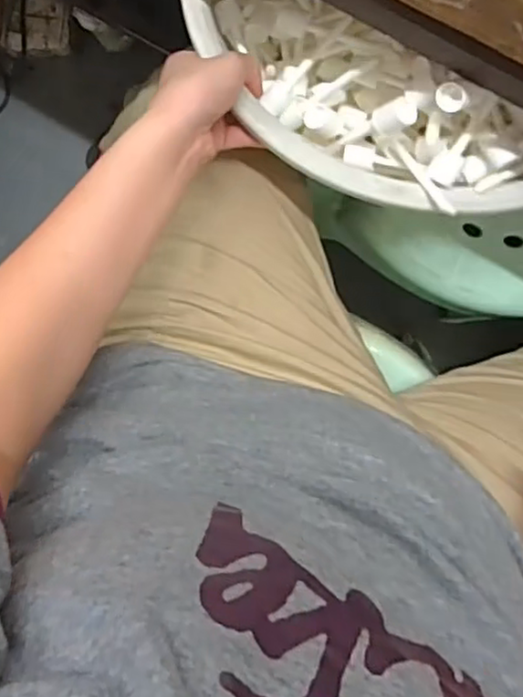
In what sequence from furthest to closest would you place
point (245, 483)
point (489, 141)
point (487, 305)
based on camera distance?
point (487, 305) → point (489, 141) → point (245, 483)

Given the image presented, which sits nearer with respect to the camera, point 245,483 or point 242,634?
point 242,634

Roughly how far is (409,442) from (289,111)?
0.733ft

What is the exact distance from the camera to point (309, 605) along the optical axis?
8.71 inches

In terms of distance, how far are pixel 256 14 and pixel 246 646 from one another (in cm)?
40.1

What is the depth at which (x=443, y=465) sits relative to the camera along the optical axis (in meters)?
0.392

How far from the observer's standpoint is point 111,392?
391 millimetres

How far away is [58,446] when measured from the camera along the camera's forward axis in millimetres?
389

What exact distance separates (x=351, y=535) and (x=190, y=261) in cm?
21.0

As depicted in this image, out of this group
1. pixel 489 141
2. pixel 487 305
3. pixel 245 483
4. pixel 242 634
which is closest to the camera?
pixel 242 634

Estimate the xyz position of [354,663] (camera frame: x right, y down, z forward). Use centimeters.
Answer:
(2.4, 8.6, 21.2)

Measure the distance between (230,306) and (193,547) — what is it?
221mm

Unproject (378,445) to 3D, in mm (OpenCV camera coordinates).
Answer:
(56, 45, 356)

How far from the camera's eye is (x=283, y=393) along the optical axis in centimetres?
37.2

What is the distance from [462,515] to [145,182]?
0.229 m

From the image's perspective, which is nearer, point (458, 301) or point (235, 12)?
point (235, 12)

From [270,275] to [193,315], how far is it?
0.222 feet

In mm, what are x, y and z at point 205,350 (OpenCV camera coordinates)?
(-35, -1, 404)

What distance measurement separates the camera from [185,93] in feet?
1.203

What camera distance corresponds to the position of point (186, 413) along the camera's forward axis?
0.353m

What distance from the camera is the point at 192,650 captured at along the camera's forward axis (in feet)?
0.615

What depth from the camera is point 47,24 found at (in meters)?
0.919

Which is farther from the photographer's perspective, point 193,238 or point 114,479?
point 193,238
